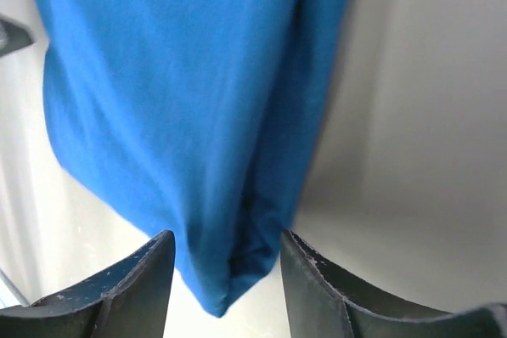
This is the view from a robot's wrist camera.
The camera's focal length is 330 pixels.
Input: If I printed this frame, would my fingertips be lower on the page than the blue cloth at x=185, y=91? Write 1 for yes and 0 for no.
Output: 1.
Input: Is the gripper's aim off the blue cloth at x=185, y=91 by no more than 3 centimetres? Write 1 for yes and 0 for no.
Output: 0
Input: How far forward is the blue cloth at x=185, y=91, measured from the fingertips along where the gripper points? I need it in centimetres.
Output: Something like 5.6 centimetres.
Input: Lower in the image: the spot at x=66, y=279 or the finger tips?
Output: In the image, the spot at x=66, y=279 appears lower than the finger tips.
